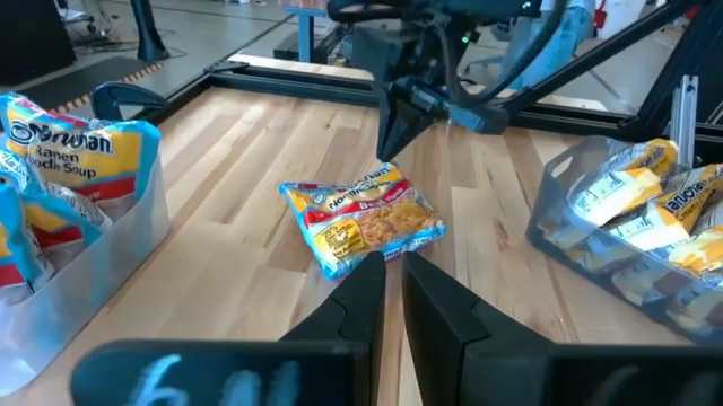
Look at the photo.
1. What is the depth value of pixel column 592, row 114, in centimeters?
roughly 62 cm
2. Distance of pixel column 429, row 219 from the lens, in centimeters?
roughly 35 cm
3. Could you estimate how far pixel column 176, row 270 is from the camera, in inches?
roughly 12 in
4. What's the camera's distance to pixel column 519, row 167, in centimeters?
roughly 50 cm
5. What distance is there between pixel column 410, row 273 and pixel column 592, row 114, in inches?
roughly 27 in
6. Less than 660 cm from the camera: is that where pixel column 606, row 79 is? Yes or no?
yes
